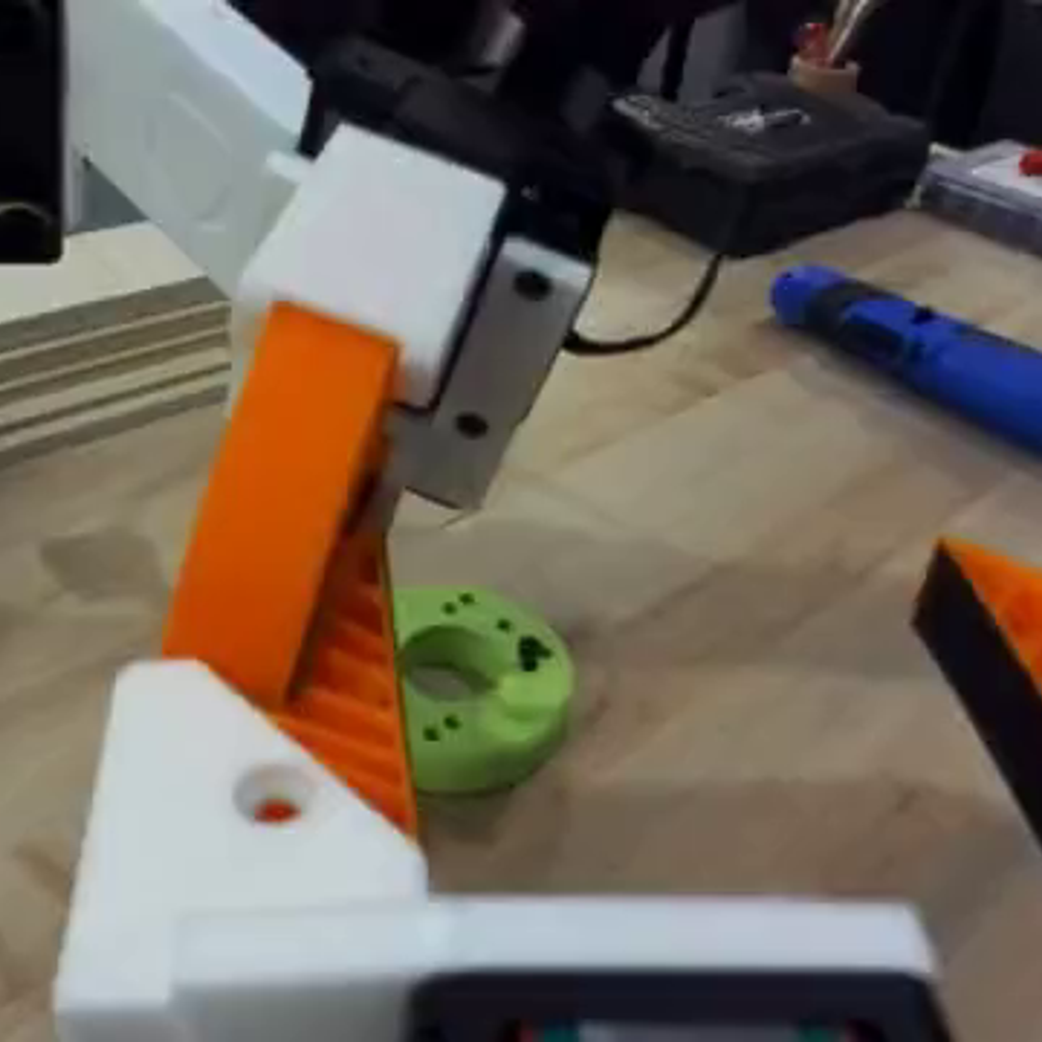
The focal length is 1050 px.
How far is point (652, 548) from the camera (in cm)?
46.6
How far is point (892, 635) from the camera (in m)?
0.43
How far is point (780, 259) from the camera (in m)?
0.73
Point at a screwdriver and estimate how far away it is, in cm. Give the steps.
Pixel: (1023, 392)
Edge pixels: (957, 412), (988, 334)
Size in pixels = √((988 − 957)² + (412 − 334)²) = 84 px
Physical size ≈ 4.4 cm
Distance from the camera = focal length × physical size ÷ size in pixels = 1050 × 4.4 ÷ 84 = 55.0 cm
